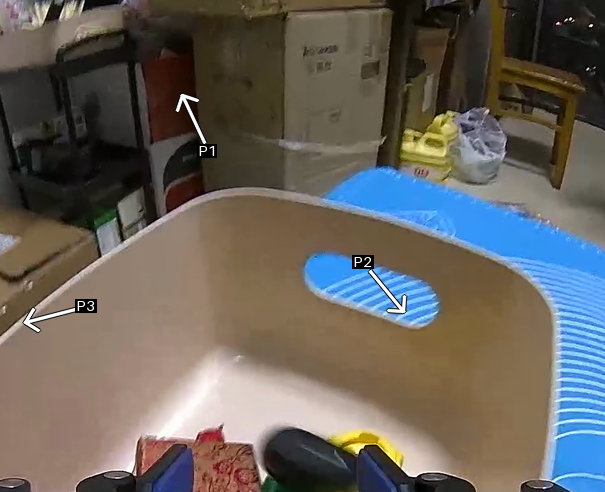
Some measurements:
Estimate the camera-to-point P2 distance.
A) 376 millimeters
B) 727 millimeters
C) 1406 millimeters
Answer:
A) 376 millimeters
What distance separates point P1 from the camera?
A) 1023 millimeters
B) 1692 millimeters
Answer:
A) 1023 millimeters
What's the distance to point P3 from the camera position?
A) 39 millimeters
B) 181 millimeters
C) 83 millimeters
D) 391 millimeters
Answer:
B) 181 millimeters
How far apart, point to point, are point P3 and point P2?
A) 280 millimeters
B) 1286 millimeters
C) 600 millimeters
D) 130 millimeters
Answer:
A) 280 millimeters
